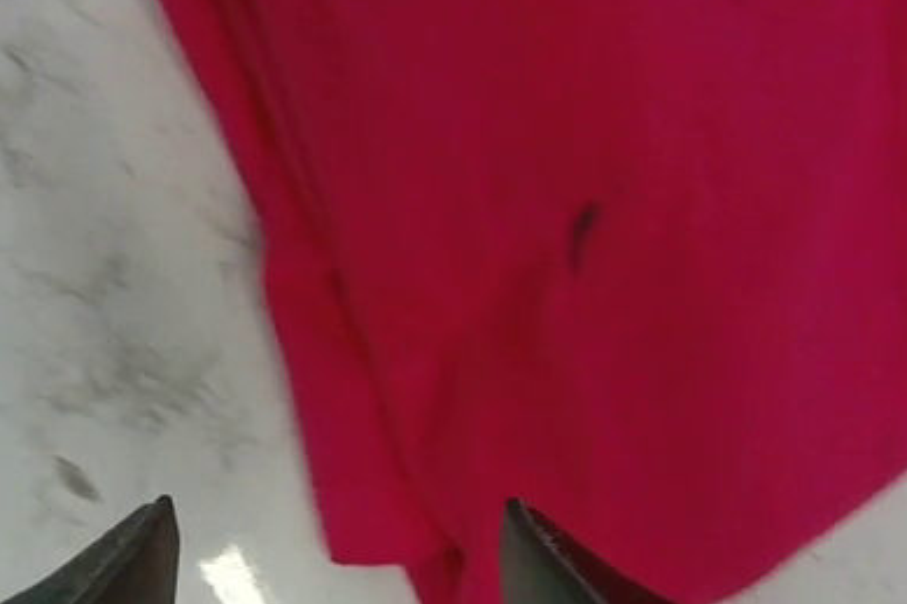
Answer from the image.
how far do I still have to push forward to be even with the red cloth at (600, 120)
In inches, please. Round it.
5 in ahead.
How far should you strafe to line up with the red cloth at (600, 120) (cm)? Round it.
Roughly 7 cm right.
